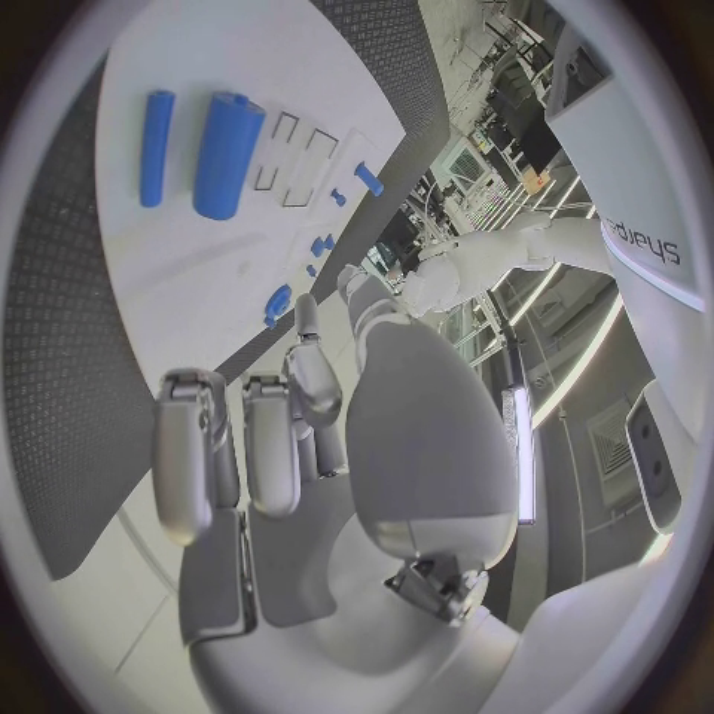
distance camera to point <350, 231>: 16.9 inches
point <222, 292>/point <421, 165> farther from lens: point <421, 165>
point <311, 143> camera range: 5.3 inches
